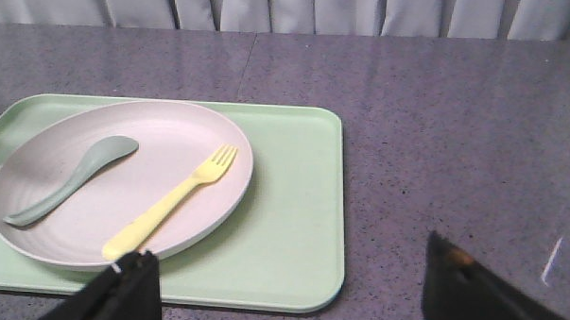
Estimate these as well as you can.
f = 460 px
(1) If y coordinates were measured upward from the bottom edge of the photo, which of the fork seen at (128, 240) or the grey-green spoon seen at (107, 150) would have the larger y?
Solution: the grey-green spoon
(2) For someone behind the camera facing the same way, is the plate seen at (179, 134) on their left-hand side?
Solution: yes
